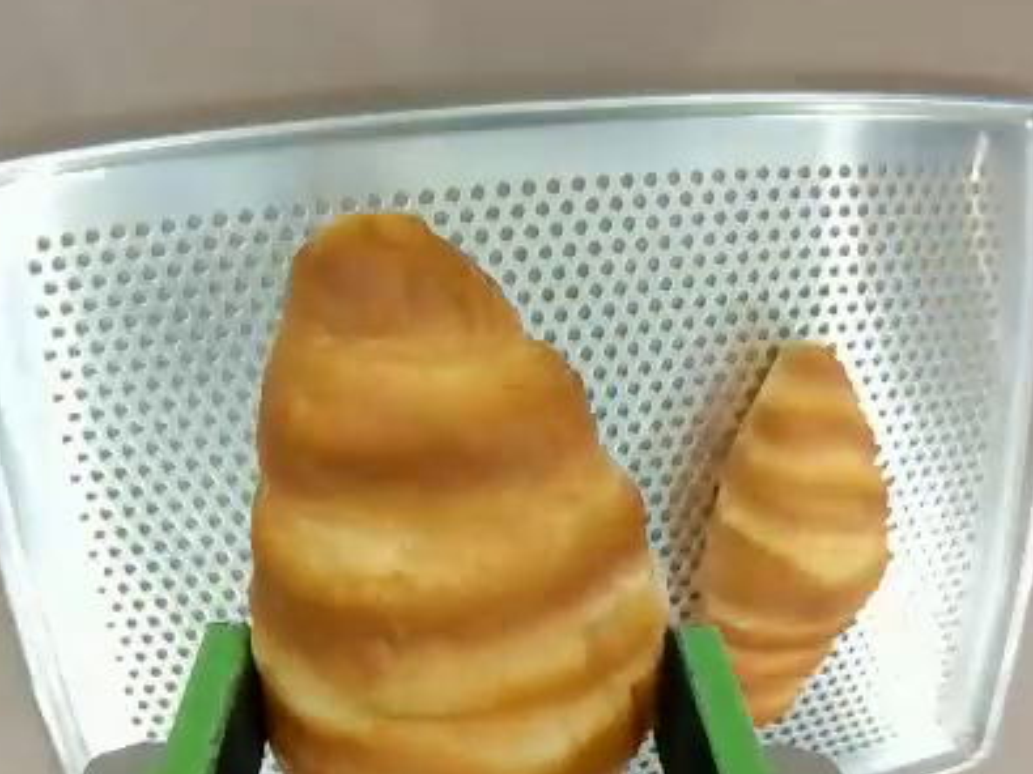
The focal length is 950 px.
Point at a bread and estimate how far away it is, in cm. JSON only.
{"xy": [456, 592], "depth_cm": 11.2}
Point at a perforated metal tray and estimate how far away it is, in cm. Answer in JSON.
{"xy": [665, 236], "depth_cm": 30.4}
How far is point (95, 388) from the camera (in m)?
0.290
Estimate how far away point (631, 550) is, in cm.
12.4
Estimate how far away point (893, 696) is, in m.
0.382
